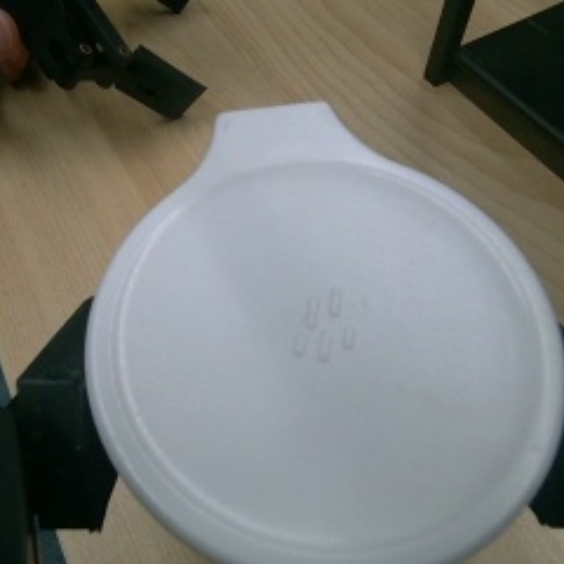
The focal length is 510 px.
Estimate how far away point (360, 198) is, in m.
0.066
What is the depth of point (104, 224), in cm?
23.5
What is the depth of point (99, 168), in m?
0.252
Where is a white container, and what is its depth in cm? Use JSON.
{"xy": [327, 374], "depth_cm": 5.6}
